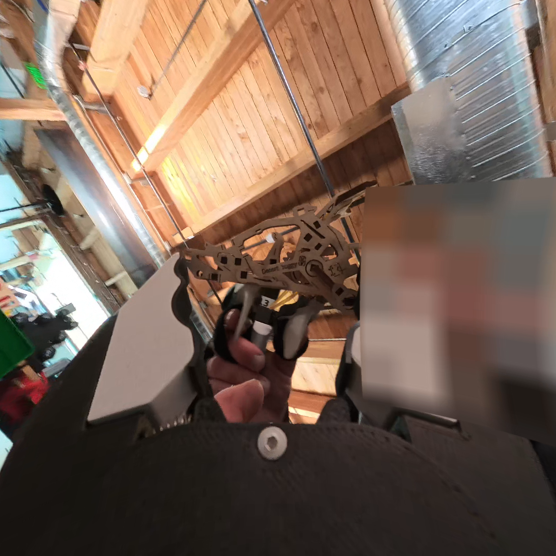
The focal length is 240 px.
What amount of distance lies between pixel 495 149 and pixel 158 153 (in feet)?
12.546

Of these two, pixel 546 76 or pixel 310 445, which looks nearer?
pixel 310 445

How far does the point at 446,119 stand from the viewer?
1.321m

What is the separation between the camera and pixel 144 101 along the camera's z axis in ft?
11.437

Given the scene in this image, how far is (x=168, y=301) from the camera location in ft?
0.300

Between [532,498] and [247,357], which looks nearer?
[532,498]

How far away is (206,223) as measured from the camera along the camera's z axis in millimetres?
3453

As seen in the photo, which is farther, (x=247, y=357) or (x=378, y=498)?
(x=247, y=357)

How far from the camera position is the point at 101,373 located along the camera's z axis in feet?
0.217

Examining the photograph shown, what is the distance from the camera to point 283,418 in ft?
0.860

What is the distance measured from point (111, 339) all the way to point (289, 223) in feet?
0.331

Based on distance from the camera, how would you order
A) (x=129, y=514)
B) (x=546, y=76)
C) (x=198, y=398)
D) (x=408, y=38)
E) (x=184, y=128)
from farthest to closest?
(x=184, y=128)
(x=546, y=76)
(x=408, y=38)
(x=198, y=398)
(x=129, y=514)

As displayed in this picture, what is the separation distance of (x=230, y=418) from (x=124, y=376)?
0.069m

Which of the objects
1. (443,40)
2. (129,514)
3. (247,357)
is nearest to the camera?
(129,514)

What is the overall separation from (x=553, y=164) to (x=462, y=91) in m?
1.002

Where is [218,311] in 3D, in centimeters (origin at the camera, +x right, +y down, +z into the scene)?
(-118.7, 66.4, 477.9)

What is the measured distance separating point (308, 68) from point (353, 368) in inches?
117.53

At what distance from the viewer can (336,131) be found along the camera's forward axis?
2063 mm

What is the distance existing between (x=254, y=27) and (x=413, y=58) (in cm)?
164.0

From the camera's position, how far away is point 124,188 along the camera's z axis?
3.605 meters

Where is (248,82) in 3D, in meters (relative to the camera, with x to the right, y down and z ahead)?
(-0.333, -2.121, 2.606)

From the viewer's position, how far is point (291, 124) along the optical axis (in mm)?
2592

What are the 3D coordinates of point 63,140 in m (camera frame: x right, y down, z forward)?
(-3.386, -2.170, 3.733)
